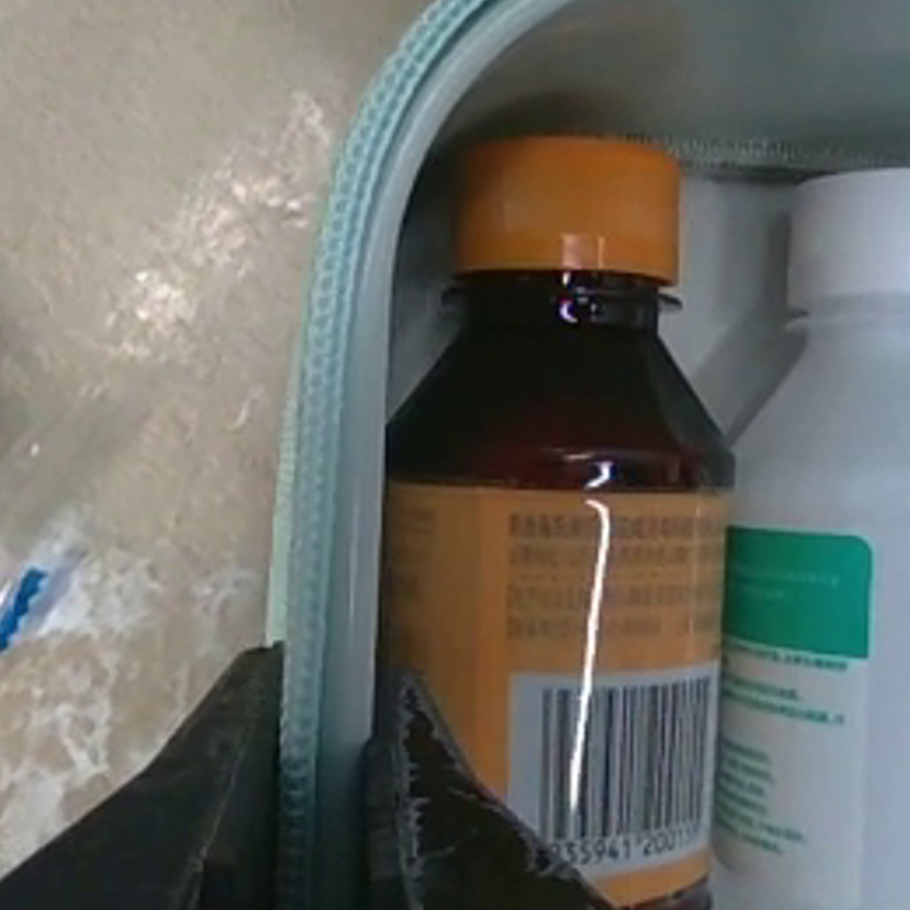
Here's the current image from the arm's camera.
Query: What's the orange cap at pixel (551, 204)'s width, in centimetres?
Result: 1.5 centimetres, roughly.
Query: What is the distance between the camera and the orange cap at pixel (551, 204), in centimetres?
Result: It's about 15.5 centimetres away.
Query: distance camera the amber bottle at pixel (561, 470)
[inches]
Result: Depth: 5.9 inches.
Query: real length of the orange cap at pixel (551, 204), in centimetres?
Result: I'd guess 2.5 centimetres.
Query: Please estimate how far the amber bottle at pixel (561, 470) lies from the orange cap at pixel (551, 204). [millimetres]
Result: Roughly 30 millimetres.
